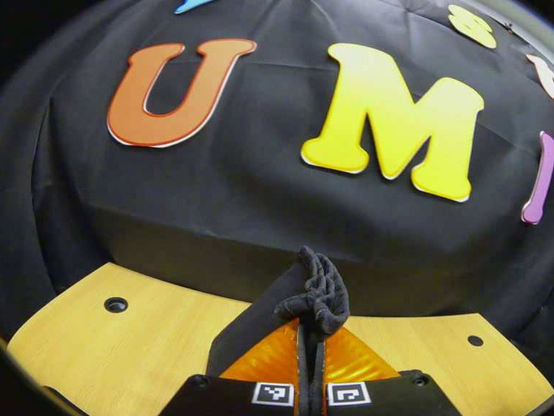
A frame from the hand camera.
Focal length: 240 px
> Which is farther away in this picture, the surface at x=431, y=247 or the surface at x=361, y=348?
the surface at x=431, y=247
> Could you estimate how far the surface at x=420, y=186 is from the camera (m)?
0.367 metres
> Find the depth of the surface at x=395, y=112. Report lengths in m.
0.360 metres
